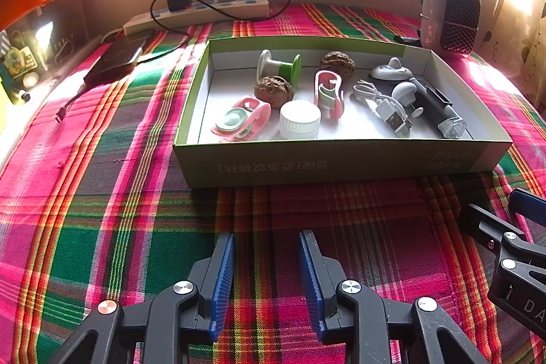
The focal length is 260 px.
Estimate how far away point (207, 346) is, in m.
0.095
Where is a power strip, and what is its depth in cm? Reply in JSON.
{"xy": [248, 6], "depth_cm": 34.9}
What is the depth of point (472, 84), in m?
0.249
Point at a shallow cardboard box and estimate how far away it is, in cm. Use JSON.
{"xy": [356, 147], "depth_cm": 12.5}
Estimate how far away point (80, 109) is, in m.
0.218
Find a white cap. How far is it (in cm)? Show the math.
Pixel: (298, 115)
Endpoints: (280, 119), (320, 119)
Apparent span = 320 - 280 = 40 px
Actual span ≈ 2.6 cm
Distance from the camera = focal length · actual span / apparent span = 260 · 2.6 / 40 = 16.9 cm
